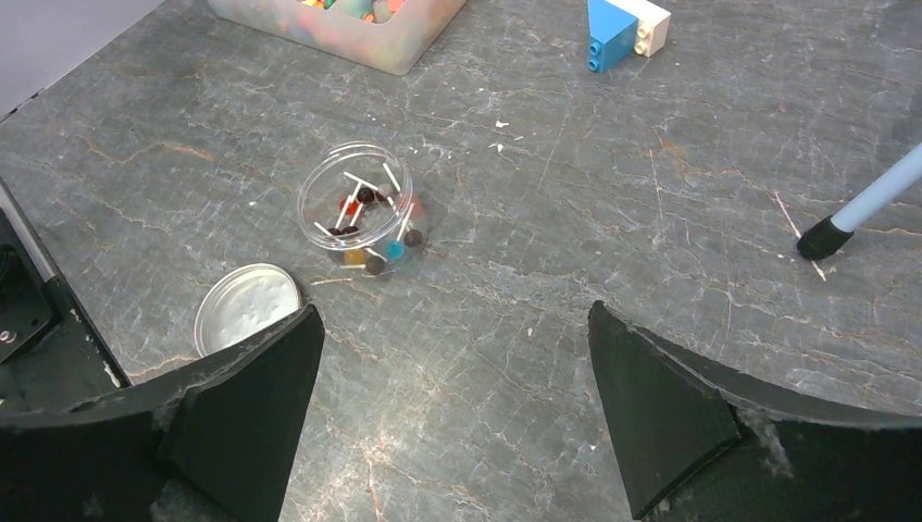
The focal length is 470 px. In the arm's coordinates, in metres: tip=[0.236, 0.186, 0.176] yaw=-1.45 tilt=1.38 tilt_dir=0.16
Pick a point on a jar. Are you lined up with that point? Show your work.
Jar: at (360, 206)
Where the gripper would land if it went straight down: (504, 411)
Offset right in the picture ≈ -0.107 m
Offset up in the picture ≈ 0.161 m
Picture right, in the arm's axes = (cos(yaw), sin(yaw)) = (cos(-1.45), sin(-1.45)) = (0.121, -0.993)
Picture up, in the arm's axes = (-sin(yaw), cos(yaw)) = (0.993, 0.121)
Move = offset right × picture right + offset up × picture up = -0.107 × (0.121, -0.993) + 0.161 × (0.993, 0.121) = (0.147, 0.126) m
Target = tip + move = (0.236, 0.186) + (0.147, 0.126) = (0.383, 0.312) m
Length of the move = √(0.147² + 0.126²) = 0.194 m
Lined up (within 0.02 m)? 0.194 ≥ 0.02, so no
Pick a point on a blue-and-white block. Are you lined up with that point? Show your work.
Blue-and-white block: at (612, 22)
Where the gripper would land if it went straight down: (504, 411)
Offset right in the picture ≈ 0.105 m
Offset up in the picture ≈ 0.296 m
Picture right, in the arm's axes = (cos(yaw), sin(yaw)) = (cos(-1.45), sin(-1.45)) = (0.121, -0.993)
Picture up, in the arm's axes = (-sin(yaw), cos(yaw)) = (0.993, 0.121)
Move = offset right × picture right + offset up × picture up = 0.105 × (0.121, -0.993) + 0.296 × (0.993, 0.121) = (0.307, -0.068) m
Target = tip + move = (0.236, 0.186) + (0.307, -0.068) = (0.543, 0.118) m
Length of the move = √(0.307² + (-0.068)²) = 0.314 m
Lined up (within 0.02 m)? 0.314 ≥ 0.02, so no
